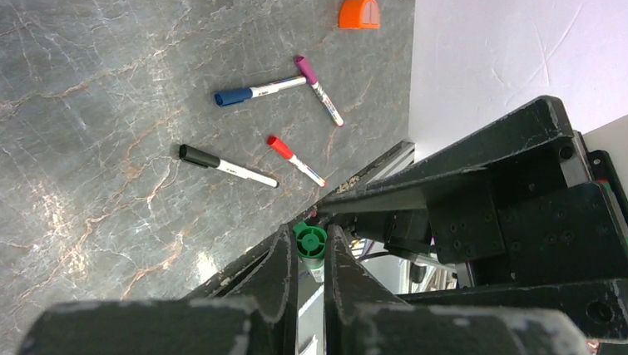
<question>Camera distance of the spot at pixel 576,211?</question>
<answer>~147 mm</answer>
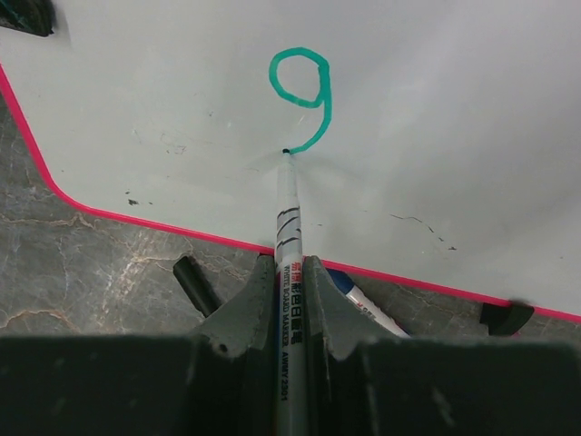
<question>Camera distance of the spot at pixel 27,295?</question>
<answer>~263 mm</answer>
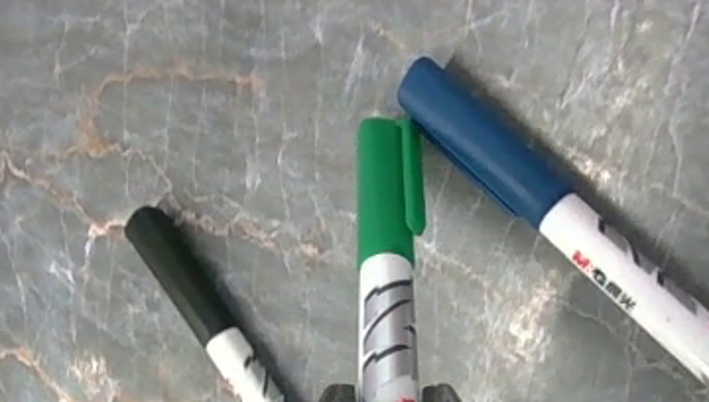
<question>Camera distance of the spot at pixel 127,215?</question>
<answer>~253 mm</answer>
